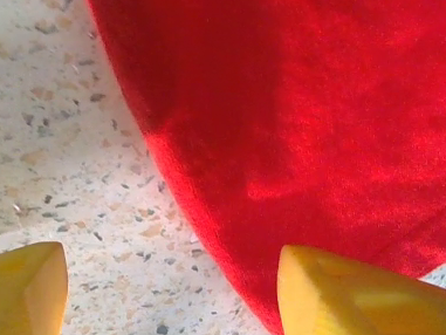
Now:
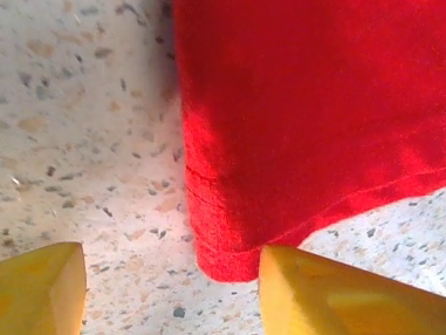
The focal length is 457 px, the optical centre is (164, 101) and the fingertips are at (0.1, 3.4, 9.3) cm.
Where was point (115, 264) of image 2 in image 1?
[103, 283]
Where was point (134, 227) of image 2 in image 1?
[121, 250]
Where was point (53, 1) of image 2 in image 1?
[55, 54]
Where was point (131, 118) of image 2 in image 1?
[121, 154]
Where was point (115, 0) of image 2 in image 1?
[108, 53]
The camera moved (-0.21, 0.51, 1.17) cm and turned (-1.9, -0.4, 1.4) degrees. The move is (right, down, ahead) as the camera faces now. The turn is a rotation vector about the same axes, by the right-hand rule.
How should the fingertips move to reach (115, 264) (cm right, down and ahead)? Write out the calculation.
Same point in image 1: (103, 283)
Lens distortion: small
Without the rotation = (103, 283) rotated by (1.9, 0.4, -1.4) degrees = (111, 267)
Disparity in x = 111 − 115 = -4 px, too small to triangulate
Estimated depth ≈ 10.9 cm
Right of the camera = (x − centre x) × depth / focal length = (115 − 164) × 10.9 / 457 = -1.2 cm
Down from the camera = (y − centre y) × depth / focal length = (264 − 101) × 10.9 / 457 = 3.9 cm
Offset = (right, down, depth) − fingertips = (-1.2, 3.9, 10.9) − (0.1, 3.4, 9.3) = (-1.3, 0.5, 1.6) cm
Would the fingertips close on that exact spot? maybe
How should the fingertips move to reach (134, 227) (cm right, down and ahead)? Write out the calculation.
Same point in image 1: (121, 250)
Lens distortion: small
Without the rotation = (121, 250) rotated by (1.9, 0.4, -1.4) degrees = (128, 234)
Disparity in y = 234 − 227 = 7 px, too small to triangulate
Estimated depth ≈ 10.5 cm
Right of the camera = (x − centre x) × depth / focal length = (134 − 164) × 10.5 / 457 = -0.7 cm
Down from the camera = (y − centre y) × depth / focal length = (227 − 101) × 10.5 / 457 = 2.9 cm
Offset = (right, down, depth) − fingertips = (-0.7, 2.9, 10.5) − (0.1, 3.4, 9.3) = (-0.8, -0.5, 1.2) cm
Would the fingertips close on that exact spot? maybe
